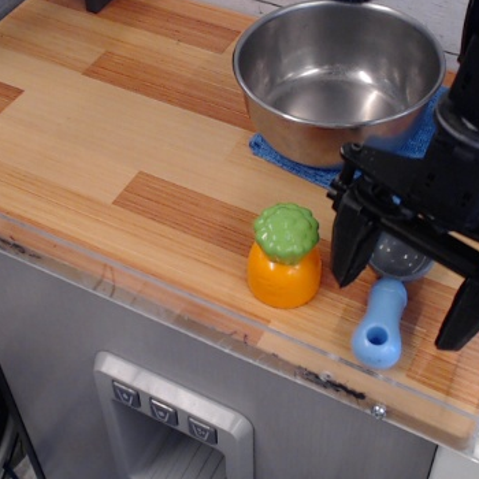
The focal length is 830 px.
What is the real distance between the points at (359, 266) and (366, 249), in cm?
1.1
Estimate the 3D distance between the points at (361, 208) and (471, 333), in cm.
7.1
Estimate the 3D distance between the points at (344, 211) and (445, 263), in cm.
4.9
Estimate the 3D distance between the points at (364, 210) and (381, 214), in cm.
1.0
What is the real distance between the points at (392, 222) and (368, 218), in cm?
1.3
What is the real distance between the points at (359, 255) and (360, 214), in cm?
2.9
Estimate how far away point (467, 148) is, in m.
0.311
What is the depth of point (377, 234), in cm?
39.5
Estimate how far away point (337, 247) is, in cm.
38.4
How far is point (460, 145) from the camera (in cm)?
31.2
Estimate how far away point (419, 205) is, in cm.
34.7
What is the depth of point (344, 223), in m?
0.374
